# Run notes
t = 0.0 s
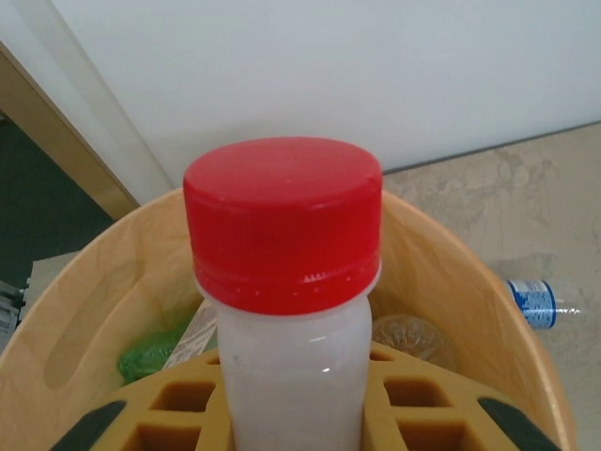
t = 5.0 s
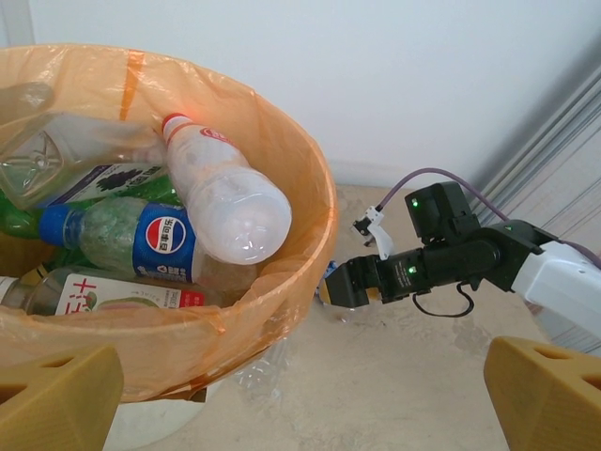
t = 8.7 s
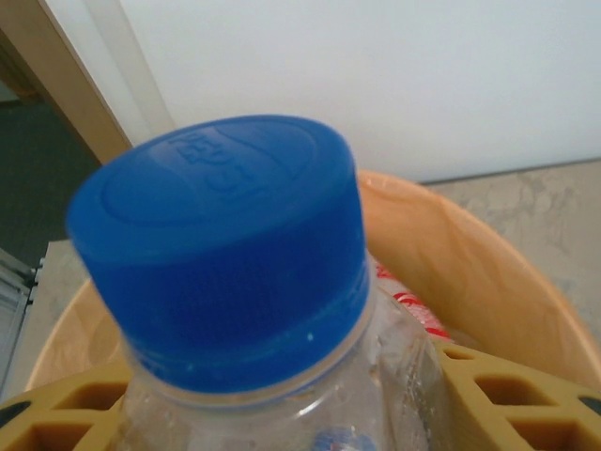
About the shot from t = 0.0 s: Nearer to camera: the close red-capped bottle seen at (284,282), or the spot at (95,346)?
the close red-capped bottle seen at (284,282)
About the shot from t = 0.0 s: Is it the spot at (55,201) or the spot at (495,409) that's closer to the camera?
the spot at (495,409)
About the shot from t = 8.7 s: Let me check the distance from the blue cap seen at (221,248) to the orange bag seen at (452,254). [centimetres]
20.6 centimeters
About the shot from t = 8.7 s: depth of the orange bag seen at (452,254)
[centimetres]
22.5 centimeters
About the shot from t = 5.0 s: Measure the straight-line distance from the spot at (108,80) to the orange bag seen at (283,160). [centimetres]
16.5 centimeters
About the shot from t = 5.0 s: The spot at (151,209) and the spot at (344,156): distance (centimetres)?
55.6 centimeters
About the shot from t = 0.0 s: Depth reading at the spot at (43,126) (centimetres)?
40.7 centimeters
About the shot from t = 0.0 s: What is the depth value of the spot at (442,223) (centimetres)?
52.9 centimeters
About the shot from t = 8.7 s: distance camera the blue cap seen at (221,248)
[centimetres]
5.0 centimeters
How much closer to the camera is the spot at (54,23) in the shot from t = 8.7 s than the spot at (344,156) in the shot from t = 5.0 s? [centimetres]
42.3 centimeters
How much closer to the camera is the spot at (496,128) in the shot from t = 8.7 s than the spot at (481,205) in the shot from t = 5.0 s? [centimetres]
38.9 centimeters
